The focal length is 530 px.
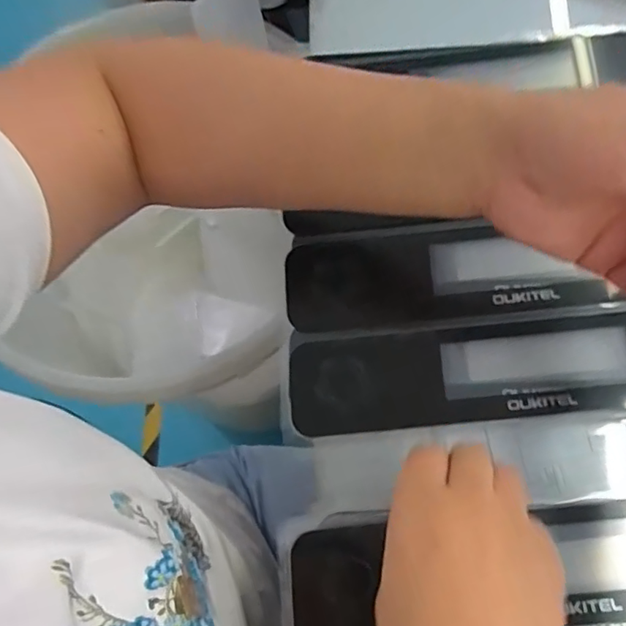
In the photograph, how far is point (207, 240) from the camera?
0.875 metres

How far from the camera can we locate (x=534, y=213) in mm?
257

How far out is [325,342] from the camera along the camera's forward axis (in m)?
0.356

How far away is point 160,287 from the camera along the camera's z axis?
918 millimetres

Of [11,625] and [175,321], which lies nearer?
[11,625]

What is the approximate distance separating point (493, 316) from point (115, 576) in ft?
0.855

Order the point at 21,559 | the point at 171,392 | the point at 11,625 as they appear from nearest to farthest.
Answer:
the point at 11,625, the point at 21,559, the point at 171,392

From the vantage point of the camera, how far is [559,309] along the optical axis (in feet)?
1.095

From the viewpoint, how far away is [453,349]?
33.8 centimetres

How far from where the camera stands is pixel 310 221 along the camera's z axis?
1.278 ft

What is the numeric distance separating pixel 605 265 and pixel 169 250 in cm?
71.3

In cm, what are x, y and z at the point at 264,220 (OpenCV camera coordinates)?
(-6.3, -12.5, 85.2)

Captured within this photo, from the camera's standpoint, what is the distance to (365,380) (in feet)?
1.115

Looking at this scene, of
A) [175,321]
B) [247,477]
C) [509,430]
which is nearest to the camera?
[509,430]

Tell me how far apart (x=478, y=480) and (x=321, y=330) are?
0.543 feet

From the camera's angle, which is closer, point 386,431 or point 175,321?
point 386,431

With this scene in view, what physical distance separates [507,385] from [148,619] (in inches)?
9.37

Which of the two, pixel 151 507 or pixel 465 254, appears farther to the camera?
pixel 465 254

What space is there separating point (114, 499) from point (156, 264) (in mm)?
670

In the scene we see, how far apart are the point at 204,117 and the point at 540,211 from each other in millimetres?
169

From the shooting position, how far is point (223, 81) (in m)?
0.282

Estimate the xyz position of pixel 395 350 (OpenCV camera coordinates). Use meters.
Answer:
(0.056, 0.026, 0.345)

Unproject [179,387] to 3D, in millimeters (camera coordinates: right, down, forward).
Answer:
(-145, 90, 617)
